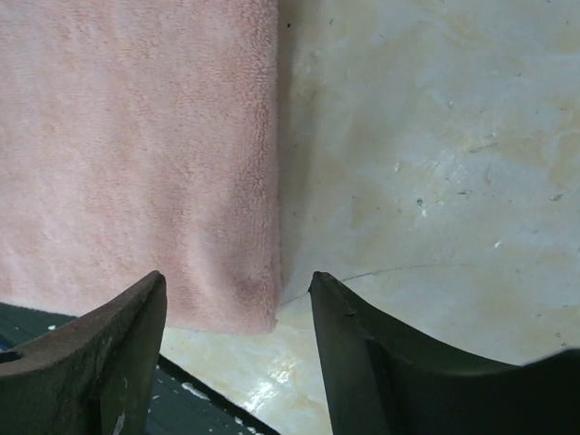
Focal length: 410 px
Is pixel [54, 55] less than 9 inches away from where the picture was taken? (yes/no)
Yes.
Is pixel [72, 330] less than 2.2 inches away from where the picture was taken? (yes/no)
No.
Is pixel [104, 297] less than 6 inches away from where the picture was taken? (yes/no)
No.
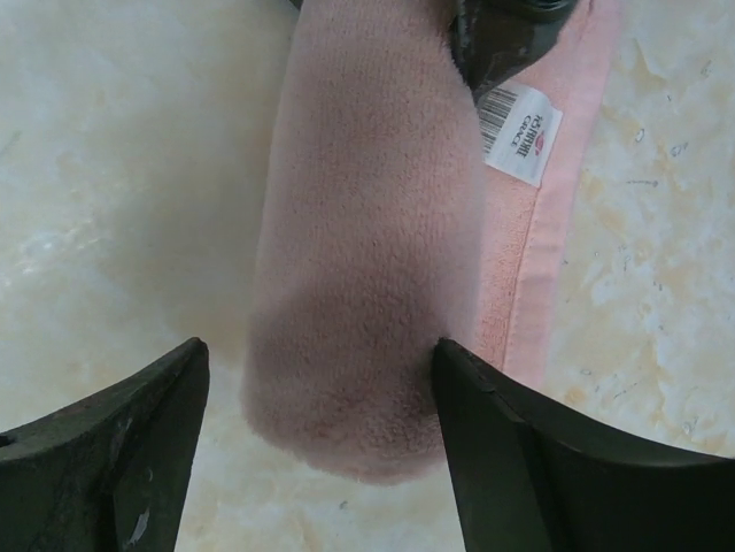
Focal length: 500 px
Is pixel [106, 278] less than 3.7 inches away from where the picture was taken? (yes/no)
No.
Is pixel [309, 316] less than 10 inches away from where the picture was taken? (yes/no)
Yes.
Is pixel [141, 363] less than 3.2 inches away from where the picture was taken? (yes/no)
No.
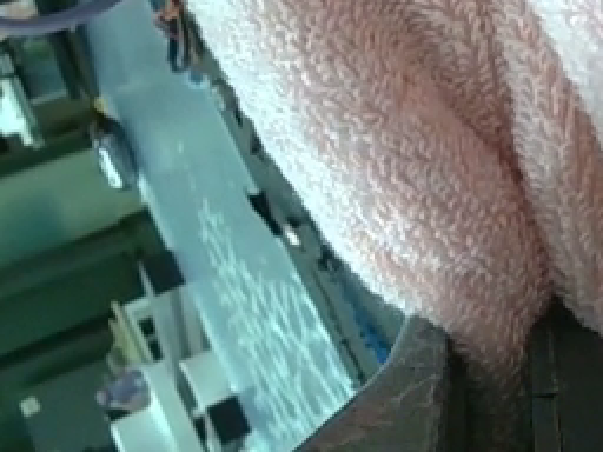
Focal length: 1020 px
Is pixel [100, 281] less than 100 inches away from where the picture was taken? (yes/no)
No.
Is pixel [36, 354] less than 150 inches away from where the picture was taken? (yes/no)
No.
Is pixel [580, 90] less than 2 inches away from where the picture was taken? (yes/no)
No.
